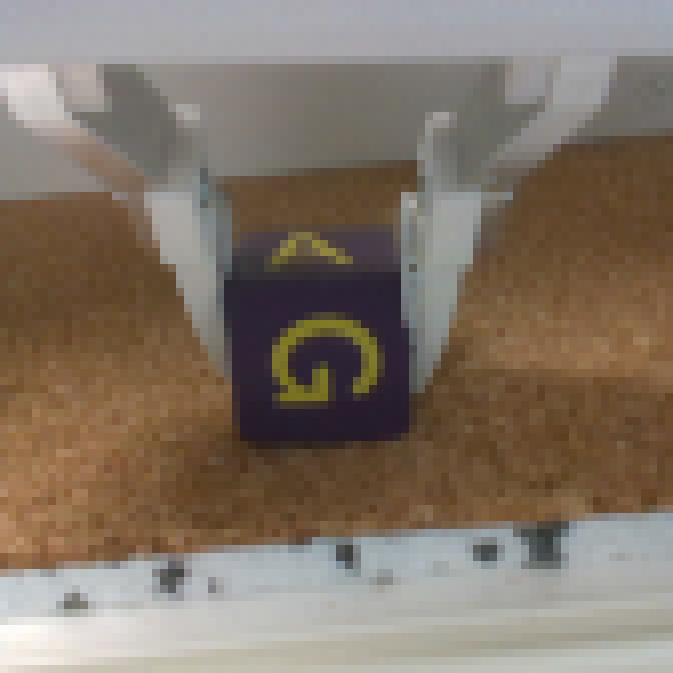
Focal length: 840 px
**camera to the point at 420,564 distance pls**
Approx. 0.151 metres

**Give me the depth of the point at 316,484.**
Approx. 0.160 metres

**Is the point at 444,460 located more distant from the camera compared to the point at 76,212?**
No

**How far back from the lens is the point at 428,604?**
Approx. 0.145 metres

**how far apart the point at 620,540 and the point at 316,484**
Approx. 0.056 metres

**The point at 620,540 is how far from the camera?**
Approx. 0.150 metres

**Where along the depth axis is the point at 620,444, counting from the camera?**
Approx. 0.163 metres

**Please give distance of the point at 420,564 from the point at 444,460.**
Approx. 0.022 metres

